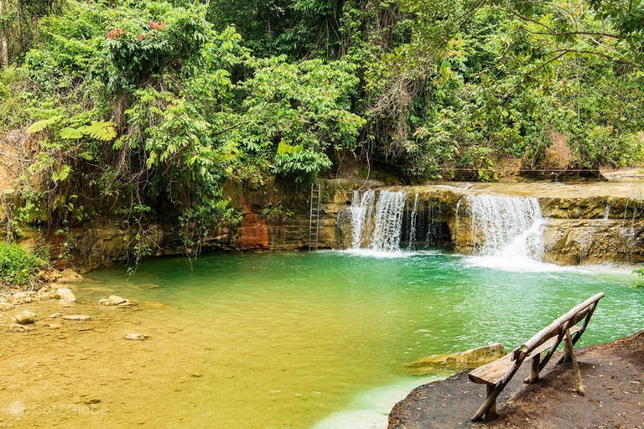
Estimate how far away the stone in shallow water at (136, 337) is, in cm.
619.5
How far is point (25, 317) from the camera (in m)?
6.488
